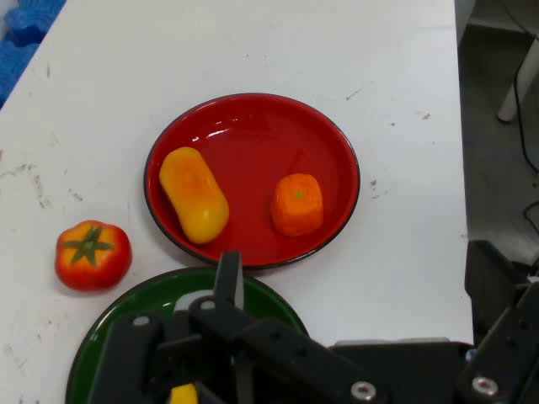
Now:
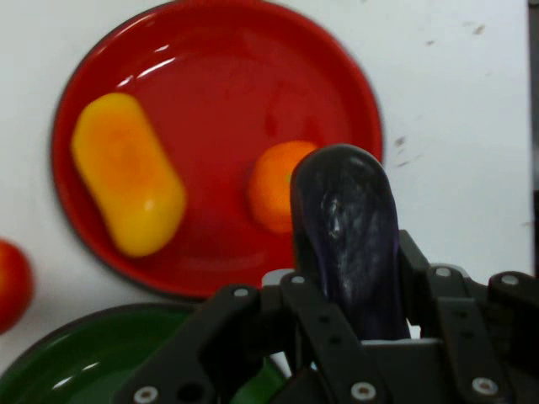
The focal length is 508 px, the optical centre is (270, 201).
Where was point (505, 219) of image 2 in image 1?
[446, 232]
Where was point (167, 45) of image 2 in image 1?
[220, 121]
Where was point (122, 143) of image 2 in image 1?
[191, 173]
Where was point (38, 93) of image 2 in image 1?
[134, 151]
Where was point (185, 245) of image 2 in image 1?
[227, 242]
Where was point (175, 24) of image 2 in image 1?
[225, 110]
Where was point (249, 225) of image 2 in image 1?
[270, 231]
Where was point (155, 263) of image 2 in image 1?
[207, 251]
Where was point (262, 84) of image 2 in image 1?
[280, 146]
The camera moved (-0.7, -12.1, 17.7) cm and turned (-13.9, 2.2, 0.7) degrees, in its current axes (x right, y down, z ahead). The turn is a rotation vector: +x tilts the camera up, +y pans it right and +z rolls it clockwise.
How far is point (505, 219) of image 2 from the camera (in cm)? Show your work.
In image 1: (446, 232)
Lens distortion: small
With the camera's turn undone = (446, 232) rotated by (13.9, -2.2, -0.7) degrees = (426, 106)
Shift in y = 106 - 219 = -113 px
Pixels from centre = 106 - 201 = -95 px
Depth = (focal length · move down - pixels from centre · move ahead) / shift = (508 · (-12.1) - (-95) · 17.7) / (-113) = (-6146.8 - (-1681.5)) / (-113) = -4465.3 / (-113) = 39.5 cm
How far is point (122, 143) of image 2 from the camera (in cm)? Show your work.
In image 1: (191, 173)
Lens distortion: small
With the camera's turn undone = (191, 173) rotated by (13.9, -2.2, -0.7) degrees = (166, 46)
Shift in y = 46 - 143 = -97 px
Pixels from centre = 46 - 201 = -155 px
Depth = (focal length · move down - pixels from centre · move ahead) / shift = (508 · (-12.1) - (-155) · 17.7) / (-97) = (-6146.8 - (-2743.5)) / (-97) = -3403.3 / (-97) = 35.1 cm
